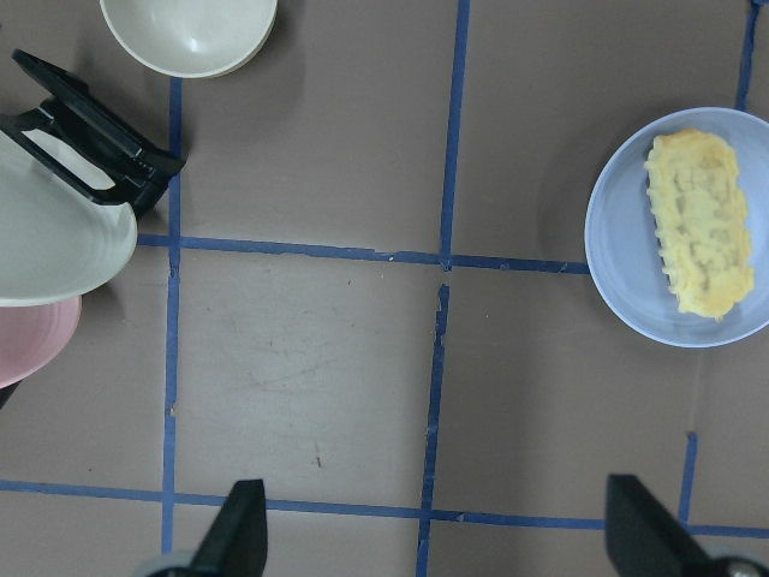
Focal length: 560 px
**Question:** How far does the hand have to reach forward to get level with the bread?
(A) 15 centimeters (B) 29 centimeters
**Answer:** (B) 29 centimeters

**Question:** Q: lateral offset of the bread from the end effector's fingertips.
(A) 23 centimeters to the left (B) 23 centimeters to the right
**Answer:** (B) 23 centimeters to the right

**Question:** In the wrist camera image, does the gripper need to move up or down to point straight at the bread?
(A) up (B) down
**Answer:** (A) up

